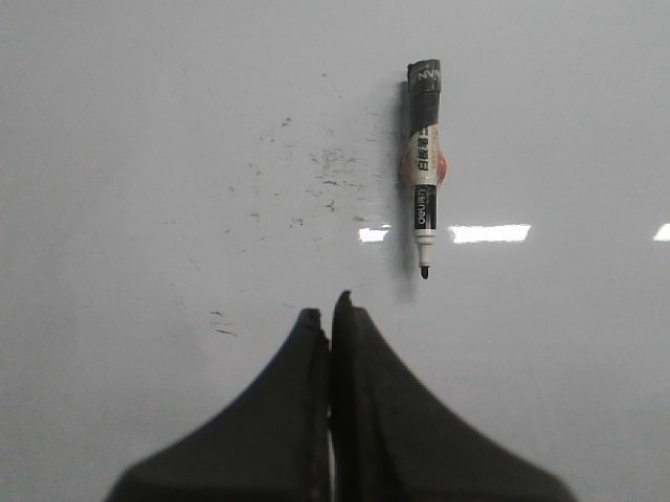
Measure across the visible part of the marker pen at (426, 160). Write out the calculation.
Real size ≈ 13.6 cm
Edge pixels: (426, 61), (426, 278)
Apparent size = 278 - 61 = 217 px
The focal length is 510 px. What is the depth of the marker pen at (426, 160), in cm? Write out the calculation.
Distance = focal length * real size / apparent size = 510 * 13.6 / 217 = 32.0 cm
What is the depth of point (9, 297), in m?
0.335
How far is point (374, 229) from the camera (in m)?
0.342
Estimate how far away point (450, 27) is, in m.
0.353
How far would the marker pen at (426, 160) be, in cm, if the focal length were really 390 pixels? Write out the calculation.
Distance = focal length * real size / apparent size = 390 * 13.6 / 217 = 24.4 cm
